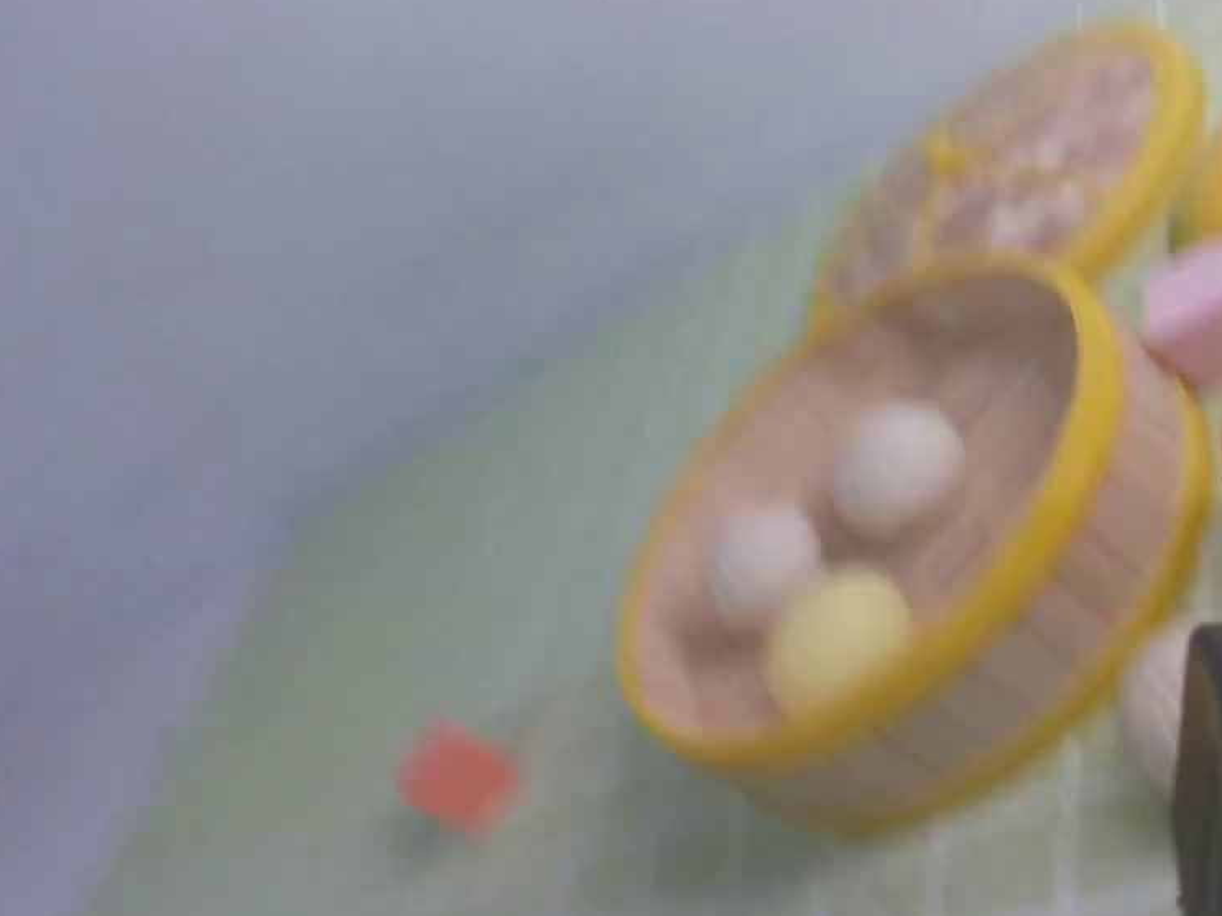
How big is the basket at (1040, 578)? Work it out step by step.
True span: about 18.1 cm
Edge pixels: (691, 761), (1138, 345)
Span in pixels = sqrt((1138 - 691)^2 + (761 - 345)^2) = 611 px
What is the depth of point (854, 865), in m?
0.48
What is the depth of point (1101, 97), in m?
0.59
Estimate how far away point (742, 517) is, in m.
0.51
